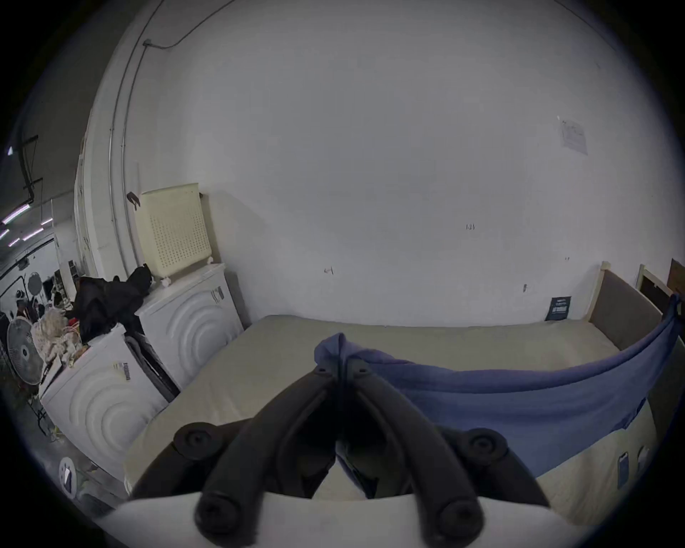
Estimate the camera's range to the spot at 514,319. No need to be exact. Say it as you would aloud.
Seventy-eight centimetres.

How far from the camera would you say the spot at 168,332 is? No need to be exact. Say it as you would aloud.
Sixty-five centimetres.

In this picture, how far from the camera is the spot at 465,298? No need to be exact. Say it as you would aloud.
Eighty-three centimetres.

